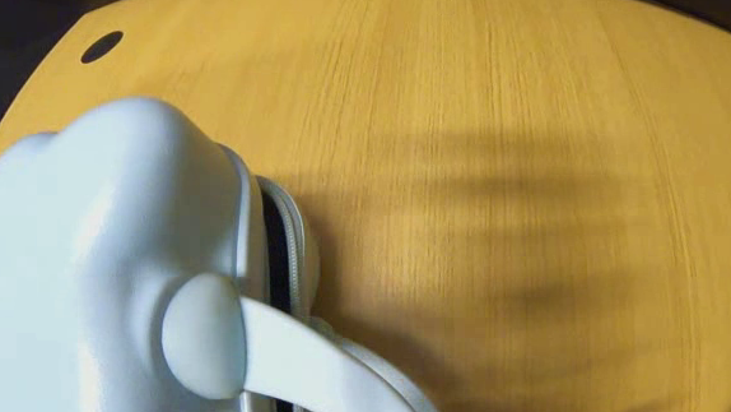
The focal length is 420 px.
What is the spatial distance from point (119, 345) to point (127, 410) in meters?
0.020

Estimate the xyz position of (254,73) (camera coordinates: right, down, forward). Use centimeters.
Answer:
(-8.8, -11.9, 29.5)

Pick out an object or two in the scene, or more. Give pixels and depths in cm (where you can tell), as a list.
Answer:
- wooden table [521,147]: 25.5 cm
- pale blue hard-shell suitcase [63,389]

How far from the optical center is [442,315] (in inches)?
8.43

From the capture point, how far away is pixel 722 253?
0.218 m

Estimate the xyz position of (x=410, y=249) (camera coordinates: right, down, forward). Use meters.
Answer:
(0.026, 0.028, 0.231)

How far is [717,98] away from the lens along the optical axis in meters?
0.285

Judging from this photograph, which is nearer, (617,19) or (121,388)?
(121,388)

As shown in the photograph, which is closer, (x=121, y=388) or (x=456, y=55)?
(x=121, y=388)

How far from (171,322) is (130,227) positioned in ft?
0.101

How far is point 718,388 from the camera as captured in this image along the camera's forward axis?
177 millimetres

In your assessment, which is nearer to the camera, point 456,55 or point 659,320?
point 659,320

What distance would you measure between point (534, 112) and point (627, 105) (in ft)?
0.297

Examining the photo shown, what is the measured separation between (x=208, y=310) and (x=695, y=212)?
0.316 metres

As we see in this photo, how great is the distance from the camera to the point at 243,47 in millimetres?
310

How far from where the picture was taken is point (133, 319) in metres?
0.095

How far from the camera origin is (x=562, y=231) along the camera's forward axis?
23.0cm

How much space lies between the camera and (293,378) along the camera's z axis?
0.101 metres
